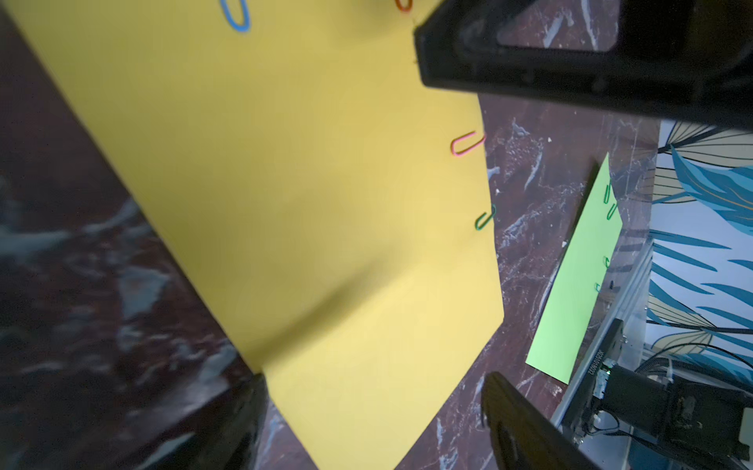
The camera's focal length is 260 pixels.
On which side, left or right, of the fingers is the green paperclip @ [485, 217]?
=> Right.
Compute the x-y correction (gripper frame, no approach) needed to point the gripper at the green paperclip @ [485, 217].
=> 6.9 centimeters to the right, 2.1 centimeters up.
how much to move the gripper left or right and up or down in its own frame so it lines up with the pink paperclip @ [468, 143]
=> 5.1 centimeters to the right, 6.4 centimeters up.
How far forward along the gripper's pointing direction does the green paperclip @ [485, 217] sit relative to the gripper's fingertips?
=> Approximately 9.0 centimeters.
